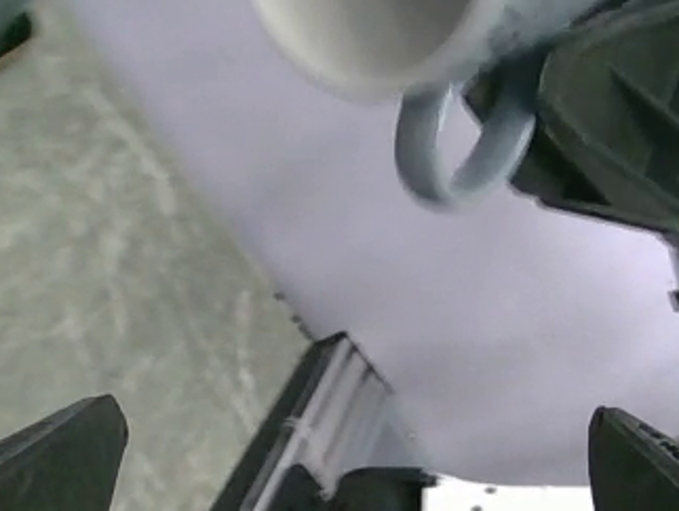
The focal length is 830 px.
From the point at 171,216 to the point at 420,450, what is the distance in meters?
0.381

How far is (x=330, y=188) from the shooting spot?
2.625 feet

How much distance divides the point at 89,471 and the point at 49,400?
0.447 meters

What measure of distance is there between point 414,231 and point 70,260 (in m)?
0.323

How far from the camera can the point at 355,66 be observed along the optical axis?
0.538ft

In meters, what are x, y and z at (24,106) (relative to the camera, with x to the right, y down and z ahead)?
(-0.240, -0.112, 0.652)

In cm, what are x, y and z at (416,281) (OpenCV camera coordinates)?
(7.7, 2.7, 82.1)

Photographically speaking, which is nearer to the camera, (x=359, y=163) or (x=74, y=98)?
(x=74, y=98)

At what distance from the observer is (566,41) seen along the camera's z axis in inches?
7.78

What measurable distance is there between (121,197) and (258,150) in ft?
0.520

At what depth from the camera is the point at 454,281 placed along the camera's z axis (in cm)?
81.0

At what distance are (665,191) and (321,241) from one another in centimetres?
60.1

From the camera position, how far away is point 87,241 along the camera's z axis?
0.640 metres

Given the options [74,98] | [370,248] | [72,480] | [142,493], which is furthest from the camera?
[370,248]

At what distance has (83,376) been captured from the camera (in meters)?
0.581

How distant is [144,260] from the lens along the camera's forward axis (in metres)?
0.684

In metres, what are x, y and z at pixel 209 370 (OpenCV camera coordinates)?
(-0.107, 0.096, 0.688)

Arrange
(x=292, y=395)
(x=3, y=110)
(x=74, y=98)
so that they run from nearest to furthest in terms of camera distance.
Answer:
(x=3, y=110) → (x=74, y=98) → (x=292, y=395)

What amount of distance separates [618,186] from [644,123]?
0.024 m

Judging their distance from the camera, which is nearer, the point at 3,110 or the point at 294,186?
the point at 3,110

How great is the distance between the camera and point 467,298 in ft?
2.673

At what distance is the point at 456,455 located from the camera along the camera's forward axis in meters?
0.912
